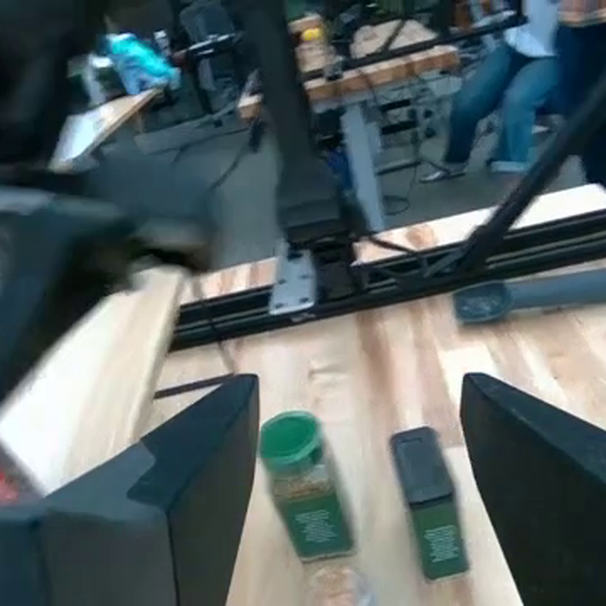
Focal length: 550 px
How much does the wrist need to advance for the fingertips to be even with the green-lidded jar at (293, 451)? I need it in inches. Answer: Approximately 7.5 in
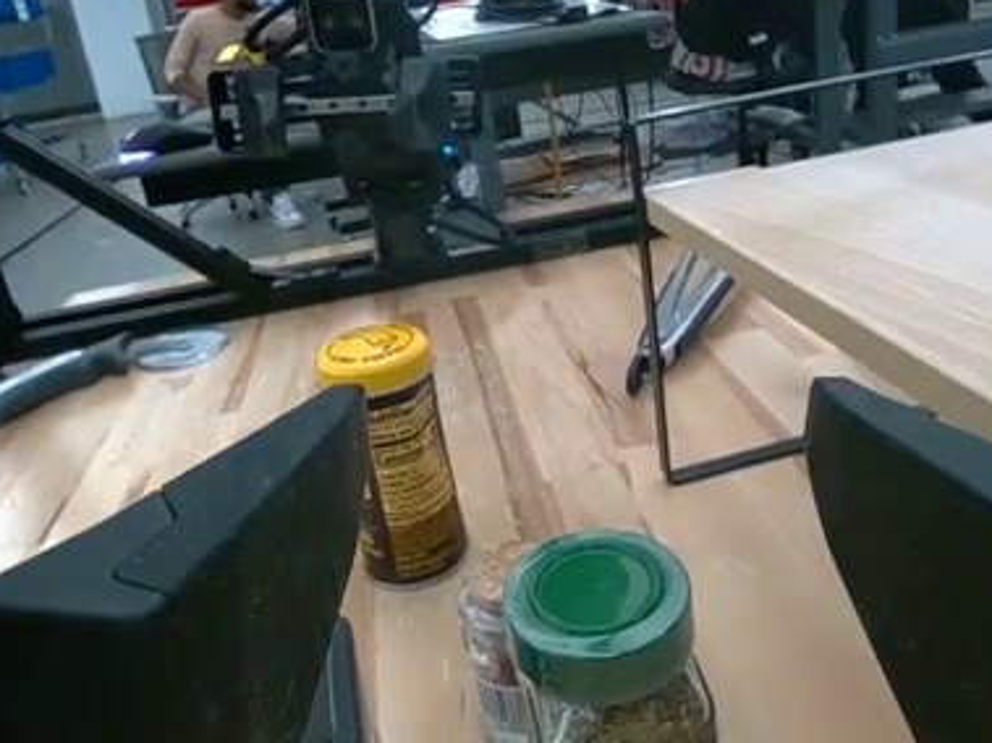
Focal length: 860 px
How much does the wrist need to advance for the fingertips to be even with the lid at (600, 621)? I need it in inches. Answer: Approximately 2.2 in
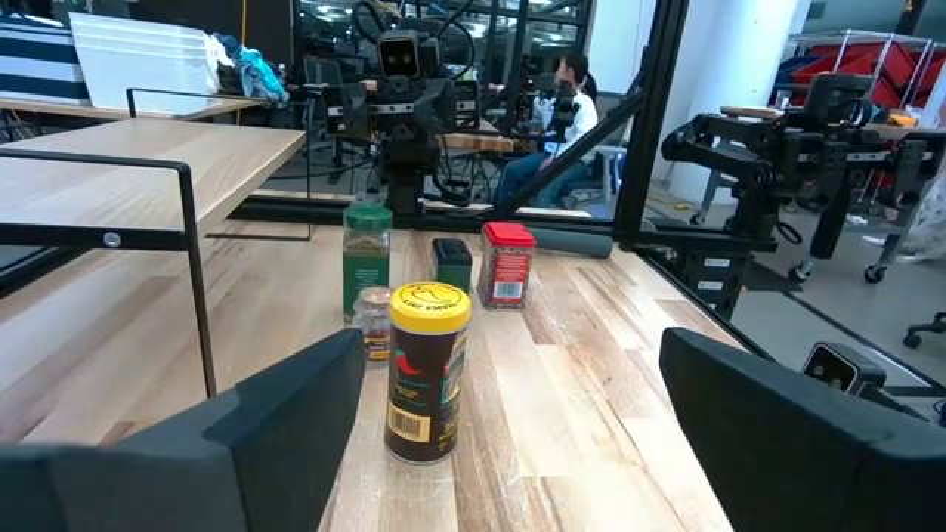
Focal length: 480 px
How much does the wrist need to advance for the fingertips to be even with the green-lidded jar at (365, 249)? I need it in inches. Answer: Approximately 12.7 in
